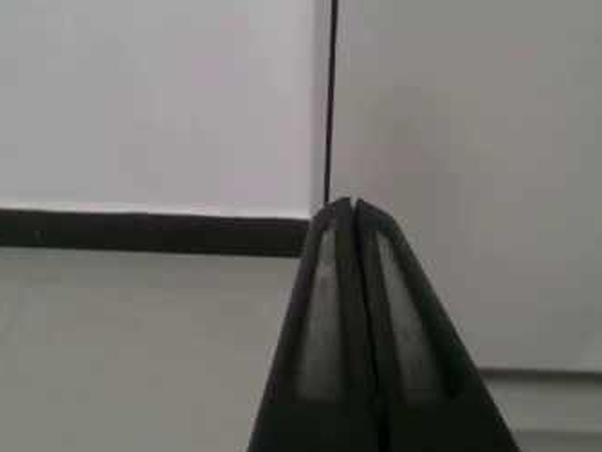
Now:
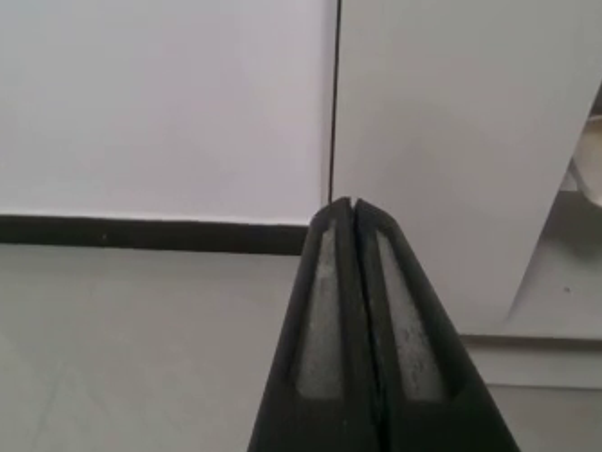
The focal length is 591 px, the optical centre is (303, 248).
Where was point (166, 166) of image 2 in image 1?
[108, 139]
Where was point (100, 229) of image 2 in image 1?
[29, 225]
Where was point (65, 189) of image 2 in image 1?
out of view
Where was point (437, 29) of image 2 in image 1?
out of view
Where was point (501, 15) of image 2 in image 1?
out of view
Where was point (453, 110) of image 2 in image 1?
[544, 3]
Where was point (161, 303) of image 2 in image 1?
[105, 321]
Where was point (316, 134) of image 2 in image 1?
[308, 92]
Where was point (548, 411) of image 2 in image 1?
out of view
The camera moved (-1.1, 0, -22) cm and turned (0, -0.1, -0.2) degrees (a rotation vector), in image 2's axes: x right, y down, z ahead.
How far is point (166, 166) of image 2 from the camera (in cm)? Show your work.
Match in image 1: (108, 139)
Lens distortion: small
Corrected for the turn = (108, 139) rotated by (0, 0.1, 0.2) degrees = (110, 138)
Disparity in x = 110 - 166 = -56 px
Pixels from centre = 110 - 303 = -193 px
Depth = (focal length · move right - pixels from centre · move ahead) / disparity = (591 · (-1.1) - (-193) · (-22)) / (-56) = (-650.1 - 4246) / (-56) = -4896.1 / (-56) = 87.4 cm
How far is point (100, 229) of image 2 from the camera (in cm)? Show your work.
Match in image 1: (29, 225)
Lens distortion: small
Corrected for the turn = (29, 225) rotated by (0, 0.1, 0.2) degrees = (30, 224)
Disparity in x = 30 - 100 = -70 px
Pixels from centre = 30 - 303 = -273 px
Depth = (focal length · move right - pixels from centre · move ahead) / disparity = (591 · (-1.1) - (-273) · (-22)) / (-70) = (-650.1 - 6006) / (-70) = -6656.1 / (-70) = 95.1 cm
